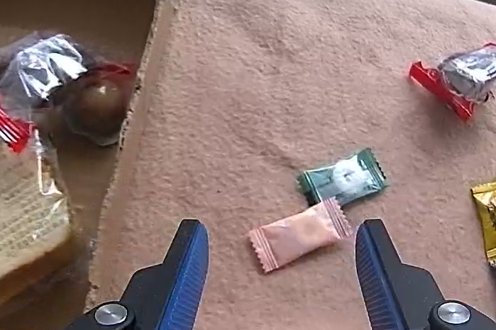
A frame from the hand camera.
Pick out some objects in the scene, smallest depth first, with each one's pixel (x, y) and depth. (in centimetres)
- pink wrapped candy: [277, 244], 20.7 cm
- green candy packet: [360, 175], 23.2 cm

